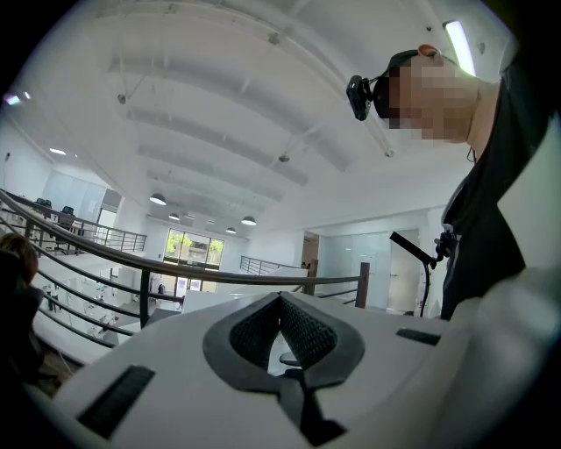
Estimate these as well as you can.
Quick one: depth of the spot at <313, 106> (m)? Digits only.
1.808
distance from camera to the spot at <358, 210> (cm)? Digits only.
275.8
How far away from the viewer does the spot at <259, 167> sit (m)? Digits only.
3.692
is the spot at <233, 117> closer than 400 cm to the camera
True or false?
true
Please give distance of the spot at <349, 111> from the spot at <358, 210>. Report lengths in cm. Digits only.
201.8
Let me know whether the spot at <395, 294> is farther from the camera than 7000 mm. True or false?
false
